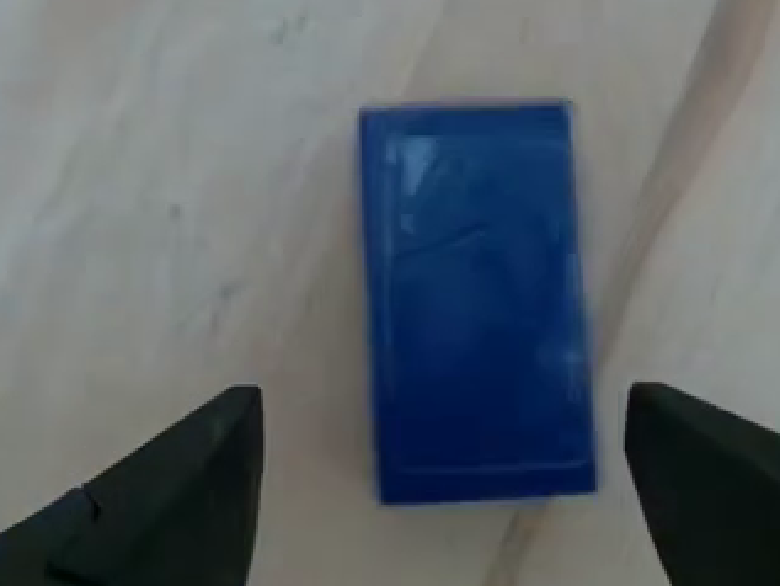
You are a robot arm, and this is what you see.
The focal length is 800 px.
**Question:** Width across the dark blue block, please. Use inches.
**Answer:** 1.3

**Question:** Next: overall length of the dark blue block. Use inches.
**Answer:** 2.4

